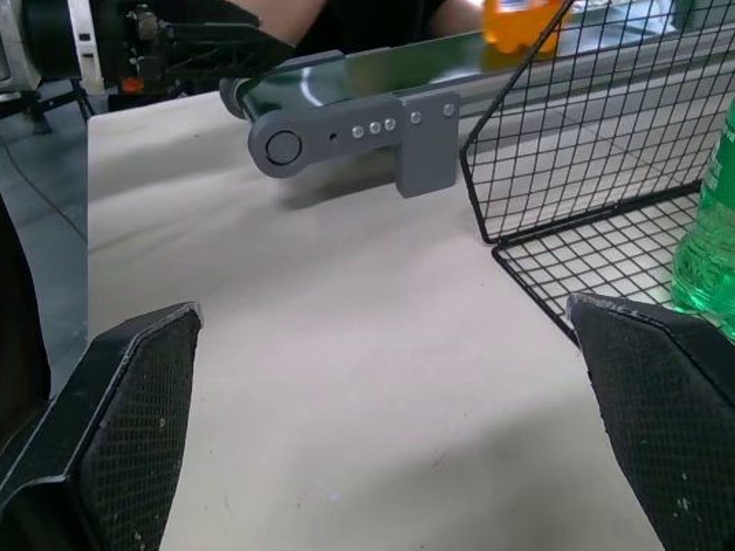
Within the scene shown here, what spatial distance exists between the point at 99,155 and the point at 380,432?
1.298 feet

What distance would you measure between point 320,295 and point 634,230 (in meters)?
0.193

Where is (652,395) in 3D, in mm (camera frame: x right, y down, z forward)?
(41, 17, 79)

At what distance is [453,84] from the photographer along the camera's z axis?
34.9 cm

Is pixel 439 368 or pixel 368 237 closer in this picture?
pixel 439 368

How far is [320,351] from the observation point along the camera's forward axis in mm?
266

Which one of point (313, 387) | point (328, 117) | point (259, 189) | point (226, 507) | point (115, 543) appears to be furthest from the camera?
point (259, 189)

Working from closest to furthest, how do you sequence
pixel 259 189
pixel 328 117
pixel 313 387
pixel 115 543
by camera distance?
pixel 115 543
pixel 313 387
pixel 328 117
pixel 259 189

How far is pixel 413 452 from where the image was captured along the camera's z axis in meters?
0.219

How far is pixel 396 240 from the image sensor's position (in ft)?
1.112

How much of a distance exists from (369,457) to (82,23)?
255mm

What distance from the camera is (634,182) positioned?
14.68 inches

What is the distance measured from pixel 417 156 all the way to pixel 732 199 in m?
0.179

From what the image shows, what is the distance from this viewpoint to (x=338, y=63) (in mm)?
389

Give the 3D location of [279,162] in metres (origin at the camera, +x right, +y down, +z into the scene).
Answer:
(-0.052, -0.067, 0.318)

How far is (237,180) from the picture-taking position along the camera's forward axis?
0.411 meters

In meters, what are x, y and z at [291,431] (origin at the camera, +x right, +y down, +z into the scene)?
(-0.033, 0.067, 0.229)

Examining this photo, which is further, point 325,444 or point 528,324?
point 528,324

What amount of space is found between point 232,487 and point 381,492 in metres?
0.060

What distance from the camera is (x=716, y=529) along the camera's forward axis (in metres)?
0.067

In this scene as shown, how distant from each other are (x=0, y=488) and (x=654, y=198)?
38.3 cm

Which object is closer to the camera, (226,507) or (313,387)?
(226,507)

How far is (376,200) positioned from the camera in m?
0.377
